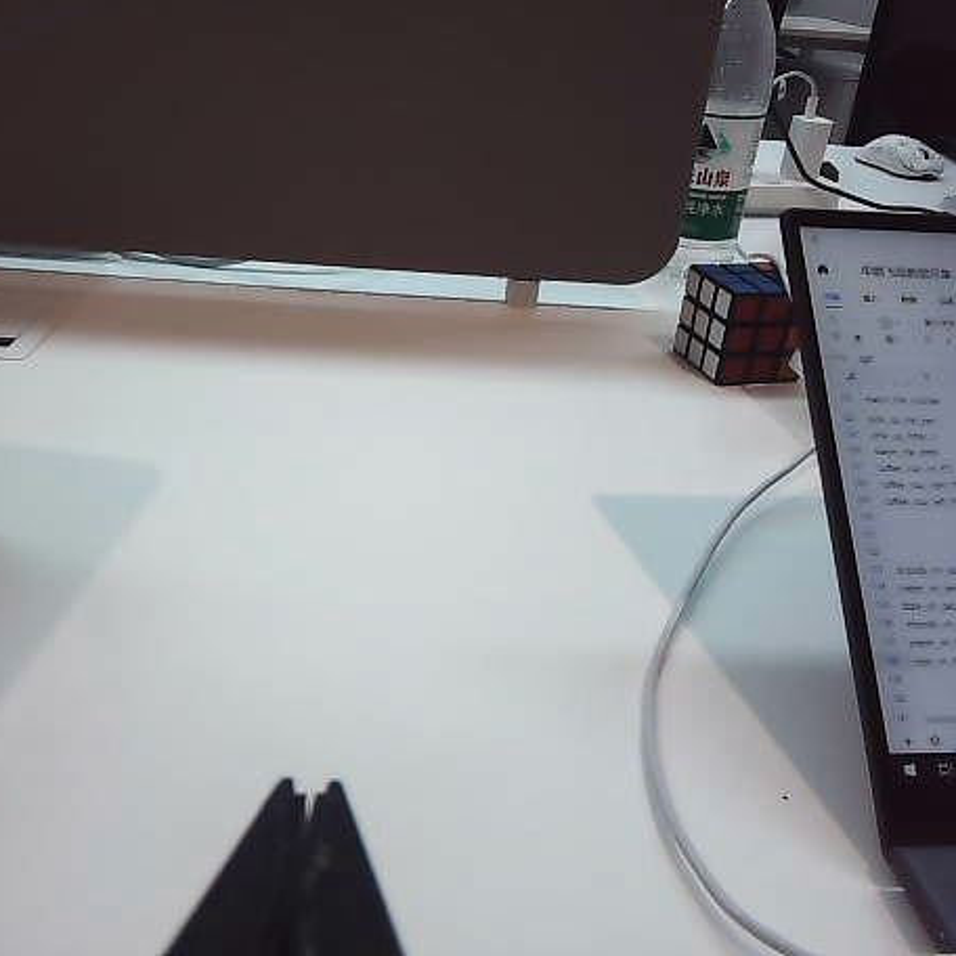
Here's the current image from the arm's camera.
Q1. Tell me the along-axis distance from the gripper's tips to the laptop at 927,315. (Unit: inches)
A1. 10.3

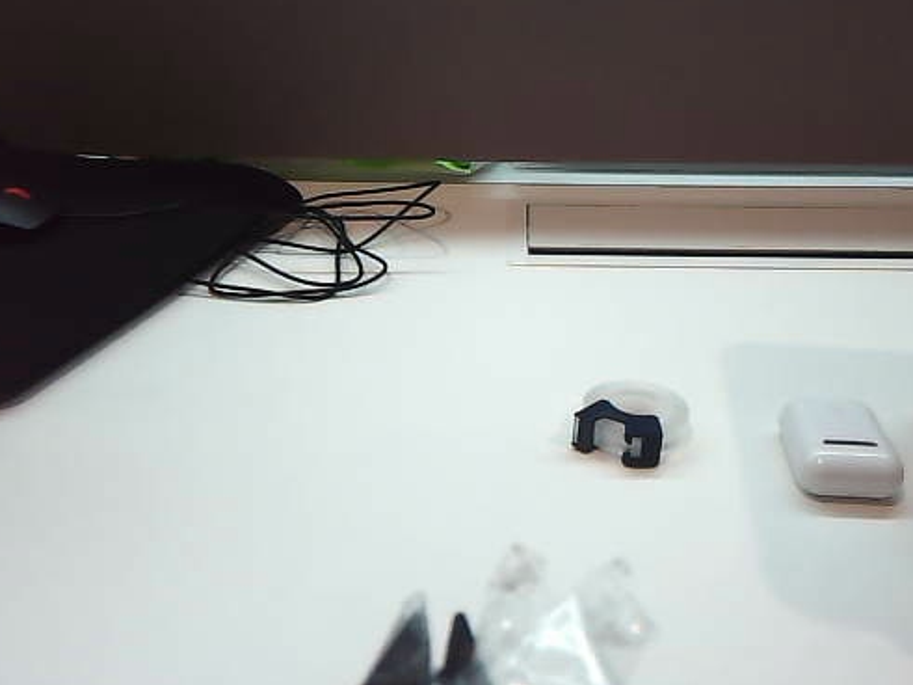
Q2. Tell me the along-axis distance from the gripper's tips to the black clip at 644,432. (Unit: inches)
A2. 9.0

